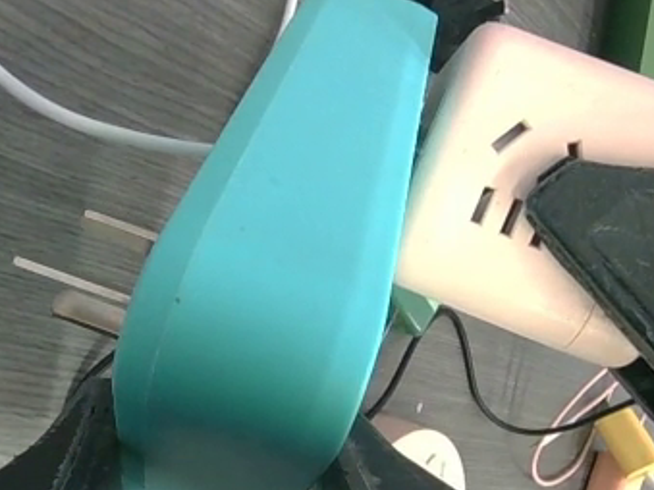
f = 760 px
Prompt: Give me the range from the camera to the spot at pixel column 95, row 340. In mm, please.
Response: That's 236 millimetres.

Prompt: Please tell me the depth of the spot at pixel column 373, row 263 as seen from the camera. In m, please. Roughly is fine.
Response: Maybe 0.10 metres.

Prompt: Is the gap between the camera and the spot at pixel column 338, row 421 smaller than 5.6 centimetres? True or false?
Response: False

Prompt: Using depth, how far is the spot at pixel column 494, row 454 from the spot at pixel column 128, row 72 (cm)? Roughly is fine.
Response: I'd say 32 centimetres.

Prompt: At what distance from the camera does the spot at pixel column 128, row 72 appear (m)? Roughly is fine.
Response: I'd say 0.24 metres.

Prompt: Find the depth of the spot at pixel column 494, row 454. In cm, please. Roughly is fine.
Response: Approximately 45 centimetres.

